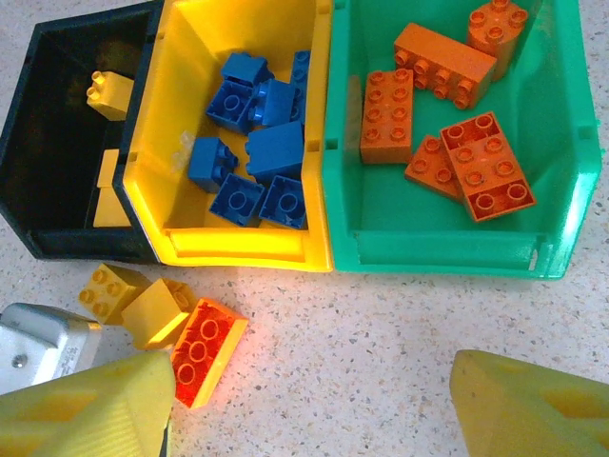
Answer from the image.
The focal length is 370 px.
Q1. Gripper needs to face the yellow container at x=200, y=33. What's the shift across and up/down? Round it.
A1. Left: 8 cm, then up: 8 cm

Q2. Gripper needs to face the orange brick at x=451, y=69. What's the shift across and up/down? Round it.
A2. Right: 9 cm, then up: 6 cm

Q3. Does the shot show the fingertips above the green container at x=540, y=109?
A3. No

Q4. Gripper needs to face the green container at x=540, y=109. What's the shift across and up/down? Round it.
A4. Right: 12 cm, then up: 4 cm

